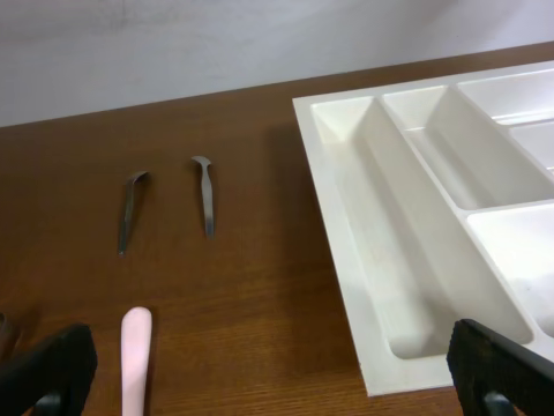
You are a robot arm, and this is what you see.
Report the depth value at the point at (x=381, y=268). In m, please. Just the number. 0.296
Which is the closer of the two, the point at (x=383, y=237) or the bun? Not in the image
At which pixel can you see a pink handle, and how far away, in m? (x=135, y=354), 0.254m
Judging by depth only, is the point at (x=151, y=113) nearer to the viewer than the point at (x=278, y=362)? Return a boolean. False
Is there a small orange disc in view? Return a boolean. False
